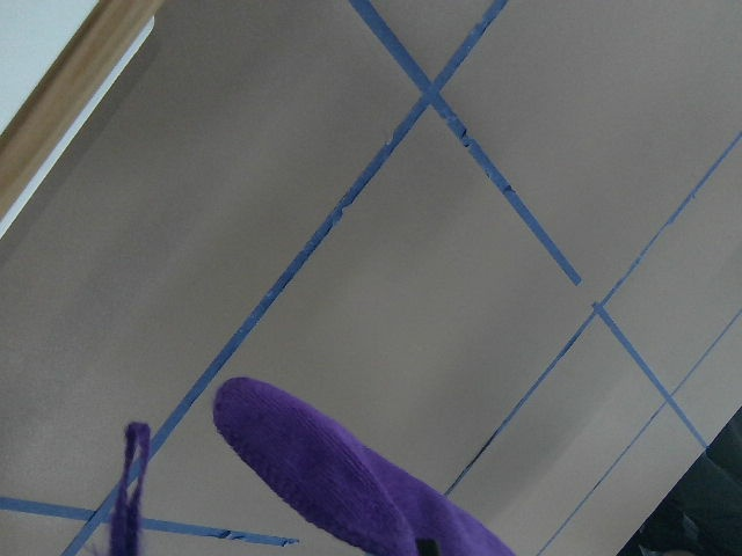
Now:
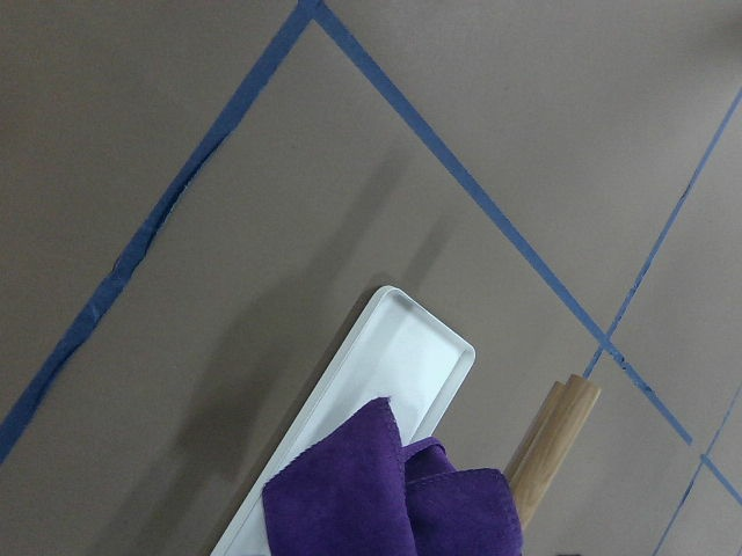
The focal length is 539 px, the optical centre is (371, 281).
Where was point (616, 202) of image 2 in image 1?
out of view
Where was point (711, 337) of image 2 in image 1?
[615, 148]
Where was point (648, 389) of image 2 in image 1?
[509, 189]
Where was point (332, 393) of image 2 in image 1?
out of view
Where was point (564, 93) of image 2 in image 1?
out of view
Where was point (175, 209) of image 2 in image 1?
out of view
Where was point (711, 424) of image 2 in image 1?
[609, 267]
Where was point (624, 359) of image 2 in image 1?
[466, 132]
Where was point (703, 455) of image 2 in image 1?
[595, 303]
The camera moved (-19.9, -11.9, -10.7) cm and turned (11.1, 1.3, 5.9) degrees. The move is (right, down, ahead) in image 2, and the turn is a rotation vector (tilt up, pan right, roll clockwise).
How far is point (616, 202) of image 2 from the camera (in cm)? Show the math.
Same point in image 1: out of view, so can't triangulate
Depth ≈ 46.4 cm
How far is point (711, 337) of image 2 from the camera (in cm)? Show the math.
Same point in image 1: (615, 148)
Lens distortion: small
Corrected for the turn = (615, 148) rotated by (-11.1, -1.3, -5.9) degrees = (584, 233)
Shift in x = 584 - 711 = -127 px
Pixels from centre = 584 - 371 = 213 px
Depth = (focal length · move right - pixels from centre · move ahead) / shift = (539 · (-19.9) - 213 · (-10.7)) / (-127) = (-10726.1 - (-2279.1)) / (-127) = -8447 / (-127) = 66.5 cm
